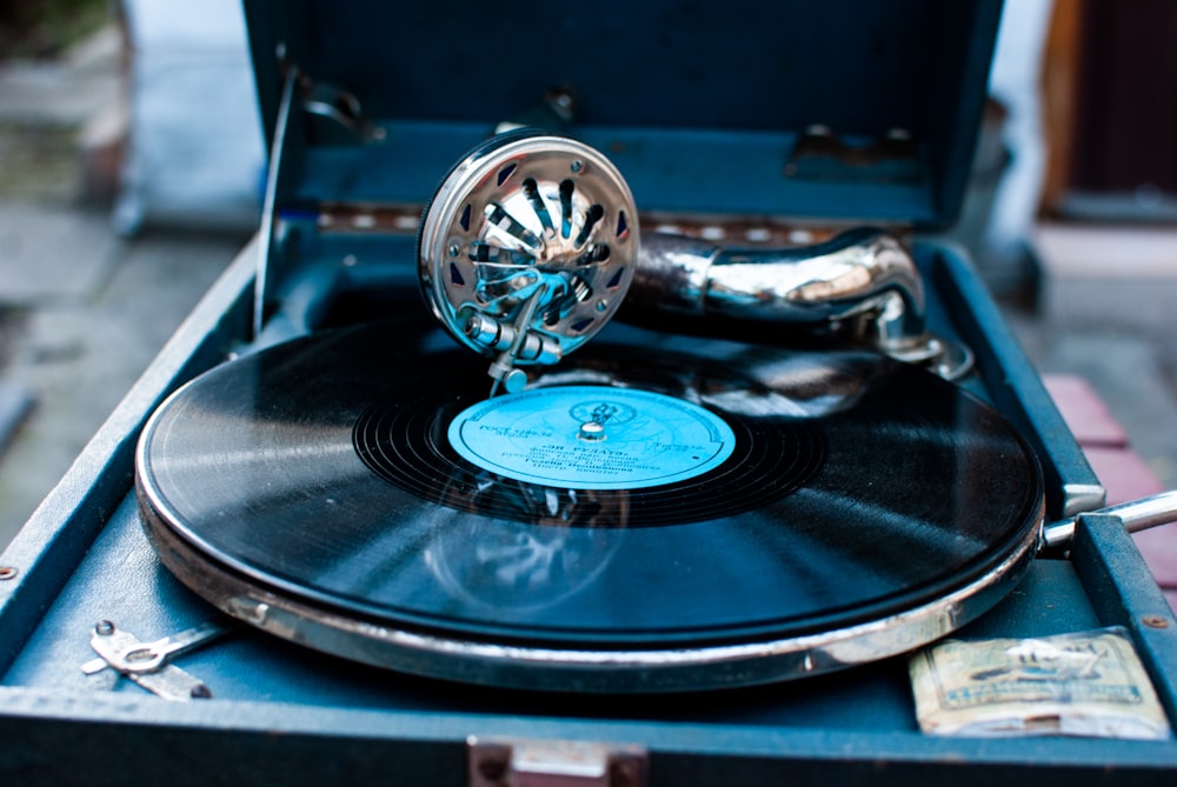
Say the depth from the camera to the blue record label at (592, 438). Close to 0.558 m.
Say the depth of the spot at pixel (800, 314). Close to 0.628 m.
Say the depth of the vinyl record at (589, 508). Close to 0.512 m.
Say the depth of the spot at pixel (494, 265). Close to 0.559 m.
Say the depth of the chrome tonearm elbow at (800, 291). Close to 0.624 m.
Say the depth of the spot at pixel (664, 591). Close to 0.470 m.
